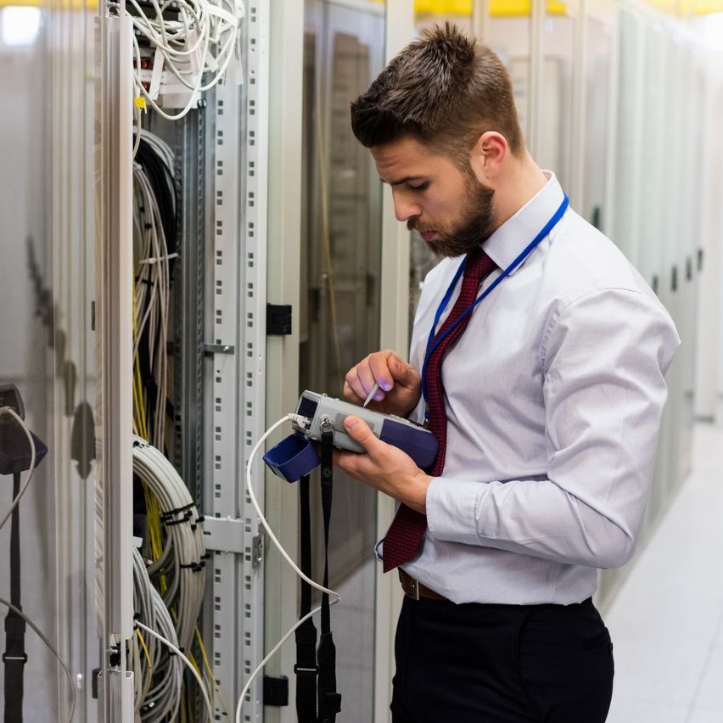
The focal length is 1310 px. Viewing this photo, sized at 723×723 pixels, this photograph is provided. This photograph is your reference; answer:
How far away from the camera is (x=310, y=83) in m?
2.20

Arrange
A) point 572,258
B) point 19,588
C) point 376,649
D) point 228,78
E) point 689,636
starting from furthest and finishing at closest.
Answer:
1. point 689,636
2. point 376,649
3. point 228,78
4. point 572,258
5. point 19,588

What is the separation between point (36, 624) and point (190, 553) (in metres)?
0.82

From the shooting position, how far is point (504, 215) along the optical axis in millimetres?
1669

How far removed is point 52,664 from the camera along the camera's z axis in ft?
4.36

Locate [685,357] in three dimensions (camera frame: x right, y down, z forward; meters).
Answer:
(1.57, -0.02, 6.38)

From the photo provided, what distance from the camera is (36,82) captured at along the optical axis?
117cm

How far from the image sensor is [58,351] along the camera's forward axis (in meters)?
1.29

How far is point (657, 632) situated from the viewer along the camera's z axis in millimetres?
4607

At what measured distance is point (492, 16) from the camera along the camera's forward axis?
3021mm

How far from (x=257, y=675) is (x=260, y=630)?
73 mm

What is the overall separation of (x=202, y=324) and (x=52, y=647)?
890 mm

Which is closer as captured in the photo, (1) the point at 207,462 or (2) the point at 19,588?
(2) the point at 19,588

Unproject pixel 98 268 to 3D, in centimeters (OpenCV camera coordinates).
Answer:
(-28, -10, 136)

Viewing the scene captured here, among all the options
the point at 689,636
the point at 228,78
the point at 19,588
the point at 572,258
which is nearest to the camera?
the point at 19,588

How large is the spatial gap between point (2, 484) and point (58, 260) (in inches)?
9.2

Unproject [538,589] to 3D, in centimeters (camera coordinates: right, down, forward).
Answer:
(22, 29, 165)

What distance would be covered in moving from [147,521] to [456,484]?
0.77 m

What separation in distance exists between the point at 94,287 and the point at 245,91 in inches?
31.2

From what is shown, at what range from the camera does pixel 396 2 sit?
7.85 ft

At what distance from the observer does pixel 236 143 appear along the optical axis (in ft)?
6.81

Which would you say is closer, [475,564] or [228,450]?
[475,564]

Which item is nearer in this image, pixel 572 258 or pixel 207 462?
pixel 572 258
